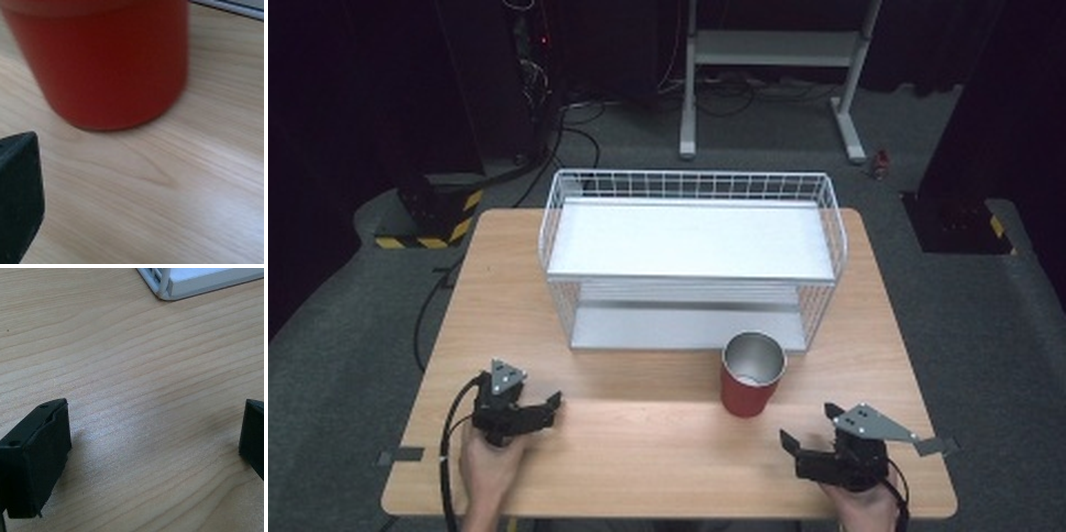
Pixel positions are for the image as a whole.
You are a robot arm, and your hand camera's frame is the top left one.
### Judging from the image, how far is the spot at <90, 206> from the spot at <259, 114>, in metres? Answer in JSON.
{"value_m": 0.084}

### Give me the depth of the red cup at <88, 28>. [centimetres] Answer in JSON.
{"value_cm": 12.8}

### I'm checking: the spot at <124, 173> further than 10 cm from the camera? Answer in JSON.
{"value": true}

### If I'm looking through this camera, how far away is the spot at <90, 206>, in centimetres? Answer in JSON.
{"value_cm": 15.0}

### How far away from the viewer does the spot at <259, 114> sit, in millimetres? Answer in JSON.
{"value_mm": 166}

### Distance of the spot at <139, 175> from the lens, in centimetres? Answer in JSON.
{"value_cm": 15.5}

